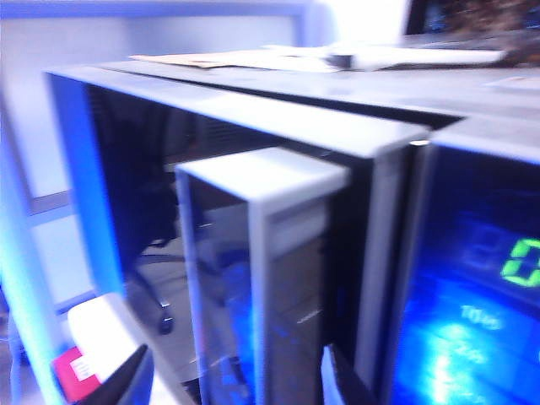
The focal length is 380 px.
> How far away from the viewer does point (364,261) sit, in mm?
123mm.
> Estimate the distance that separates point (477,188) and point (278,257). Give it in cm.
5.9cm.
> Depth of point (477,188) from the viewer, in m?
0.109m.
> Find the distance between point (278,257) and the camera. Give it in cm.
10.9cm.
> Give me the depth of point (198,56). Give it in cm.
39.3cm.
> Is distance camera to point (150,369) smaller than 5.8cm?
No.
